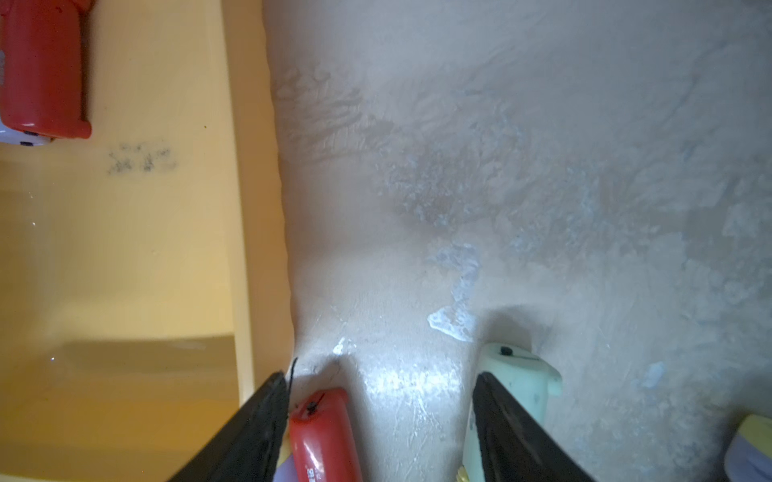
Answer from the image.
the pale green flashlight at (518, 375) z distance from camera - 0.137 m.
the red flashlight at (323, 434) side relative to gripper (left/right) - Left.
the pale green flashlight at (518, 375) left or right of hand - Right.
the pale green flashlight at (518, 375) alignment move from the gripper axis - Right 0.069 m; down 0.031 m.
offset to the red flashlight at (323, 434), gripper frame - Left 0.034 m; down 0.077 m; forward 0.030 m.
